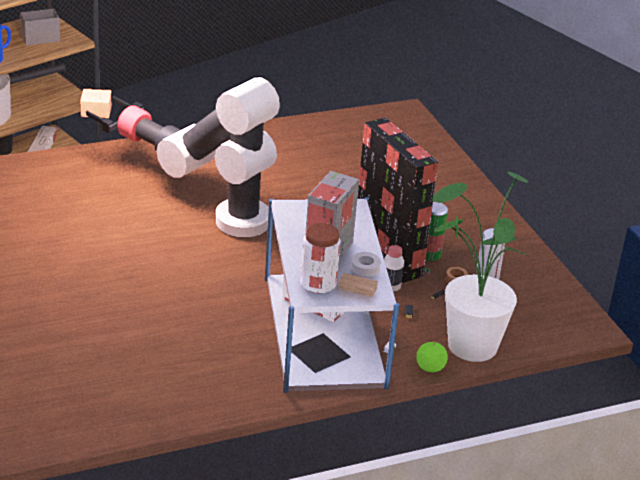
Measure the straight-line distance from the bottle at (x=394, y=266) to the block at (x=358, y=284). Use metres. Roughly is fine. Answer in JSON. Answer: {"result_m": 0.3}
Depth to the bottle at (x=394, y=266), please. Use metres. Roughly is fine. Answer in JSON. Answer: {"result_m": 3.1}
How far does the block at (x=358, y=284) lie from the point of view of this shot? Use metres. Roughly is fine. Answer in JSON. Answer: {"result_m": 2.8}
